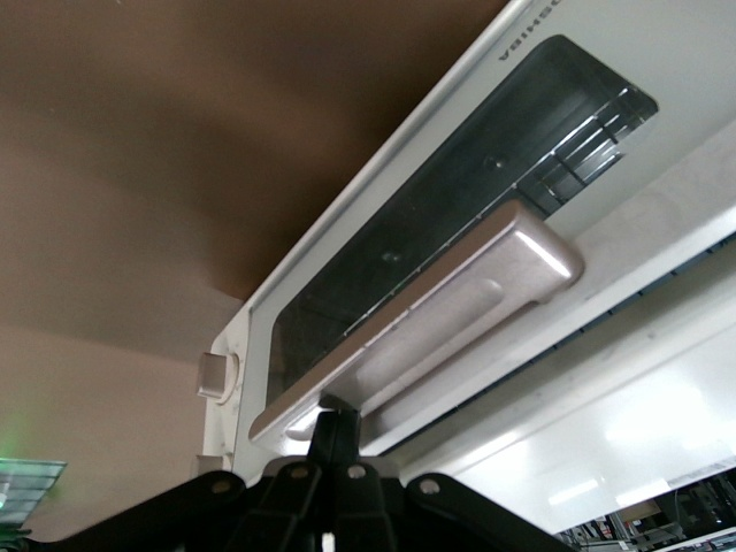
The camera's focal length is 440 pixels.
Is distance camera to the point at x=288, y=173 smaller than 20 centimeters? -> no
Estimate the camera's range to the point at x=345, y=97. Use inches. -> 10.4
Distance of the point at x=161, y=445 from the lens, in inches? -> 21.3
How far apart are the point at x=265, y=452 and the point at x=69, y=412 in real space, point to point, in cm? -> 34.2
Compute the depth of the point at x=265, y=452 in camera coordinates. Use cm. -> 22.9
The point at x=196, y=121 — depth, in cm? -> 25.6
